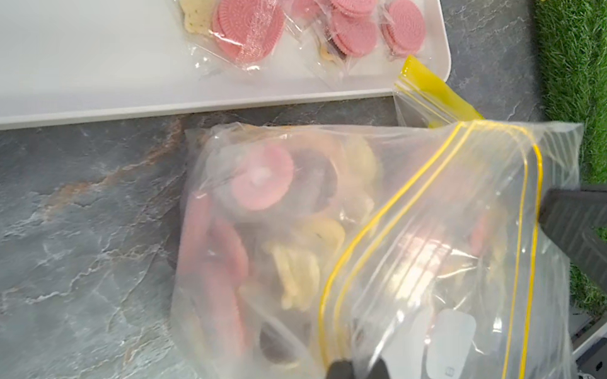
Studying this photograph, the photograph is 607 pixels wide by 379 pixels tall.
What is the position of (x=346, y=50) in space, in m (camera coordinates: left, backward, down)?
(-0.034, -0.312, -0.099)

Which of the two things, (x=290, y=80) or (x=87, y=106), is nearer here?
(x=87, y=106)

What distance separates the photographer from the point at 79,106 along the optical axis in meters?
0.240

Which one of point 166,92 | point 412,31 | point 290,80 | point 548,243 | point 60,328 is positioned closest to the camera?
point 548,243

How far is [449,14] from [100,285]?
0.361 metres

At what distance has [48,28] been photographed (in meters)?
0.234

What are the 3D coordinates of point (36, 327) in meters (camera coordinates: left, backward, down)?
(0.129, -0.231, 0.062)

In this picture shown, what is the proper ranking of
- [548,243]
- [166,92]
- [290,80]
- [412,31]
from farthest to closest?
[412,31]
[290,80]
[166,92]
[548,243]

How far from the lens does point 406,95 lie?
1.058 ft

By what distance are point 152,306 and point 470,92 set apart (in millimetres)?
326

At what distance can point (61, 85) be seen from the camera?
0.776 ft

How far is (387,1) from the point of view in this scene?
13.38 inches

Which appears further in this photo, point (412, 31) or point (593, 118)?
point (593, 118)

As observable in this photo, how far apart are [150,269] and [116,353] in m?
0.042

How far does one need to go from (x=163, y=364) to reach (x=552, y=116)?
44.1cm

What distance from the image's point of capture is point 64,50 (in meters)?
0.237

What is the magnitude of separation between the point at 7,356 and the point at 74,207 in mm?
69

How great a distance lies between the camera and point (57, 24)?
23.6 centimetres

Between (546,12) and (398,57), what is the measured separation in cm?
23.5

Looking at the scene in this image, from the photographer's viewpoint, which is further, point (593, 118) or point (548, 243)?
point (593, 118)

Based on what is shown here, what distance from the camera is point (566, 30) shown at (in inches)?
16.80

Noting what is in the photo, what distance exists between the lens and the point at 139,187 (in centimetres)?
25.5

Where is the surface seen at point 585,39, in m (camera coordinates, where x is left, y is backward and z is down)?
(-0.304, -0.416, -0.150)
